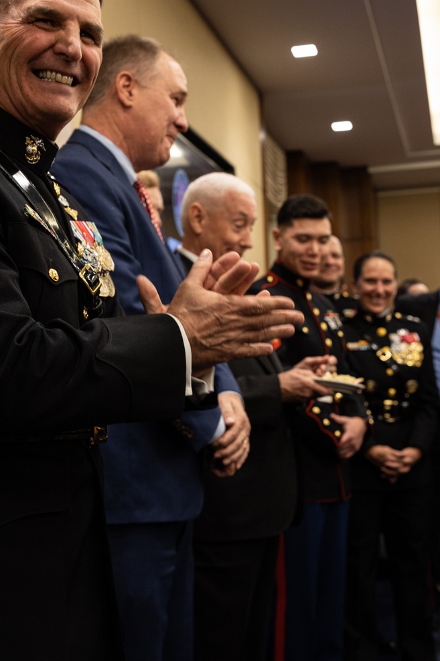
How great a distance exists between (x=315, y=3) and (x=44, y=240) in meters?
4.20

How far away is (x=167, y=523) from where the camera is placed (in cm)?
147

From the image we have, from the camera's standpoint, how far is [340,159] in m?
8.39

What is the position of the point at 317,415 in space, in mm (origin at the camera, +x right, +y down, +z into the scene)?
(290, 254, 2546)

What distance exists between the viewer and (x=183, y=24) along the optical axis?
4482 millimetres

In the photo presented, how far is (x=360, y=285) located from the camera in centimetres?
334

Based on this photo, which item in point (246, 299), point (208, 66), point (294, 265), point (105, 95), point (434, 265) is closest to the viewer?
point (246, 299)

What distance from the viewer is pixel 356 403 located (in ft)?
9.27

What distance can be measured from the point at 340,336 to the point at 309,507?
1.98 ft

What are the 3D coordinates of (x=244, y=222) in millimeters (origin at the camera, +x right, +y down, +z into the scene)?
(66, -288, 2317)

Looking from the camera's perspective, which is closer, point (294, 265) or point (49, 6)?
point (49, 6)

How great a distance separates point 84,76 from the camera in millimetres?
1197

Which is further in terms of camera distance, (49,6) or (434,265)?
(434,265)

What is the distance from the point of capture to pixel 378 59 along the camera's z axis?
5.73 metres

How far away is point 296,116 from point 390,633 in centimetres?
444

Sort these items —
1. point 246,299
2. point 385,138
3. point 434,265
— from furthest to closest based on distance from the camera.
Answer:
1. point 434,265
2. point 385,138
3. point 246,299

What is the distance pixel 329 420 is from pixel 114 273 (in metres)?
1.28

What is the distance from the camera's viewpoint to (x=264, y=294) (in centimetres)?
107

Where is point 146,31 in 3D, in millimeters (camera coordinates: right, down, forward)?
(-326, -1309, 3821)

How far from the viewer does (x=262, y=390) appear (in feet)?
6.94

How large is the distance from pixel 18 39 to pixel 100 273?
32cm

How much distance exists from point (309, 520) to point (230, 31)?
11.6 ft

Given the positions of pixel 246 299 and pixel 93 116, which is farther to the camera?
pixel 93 116
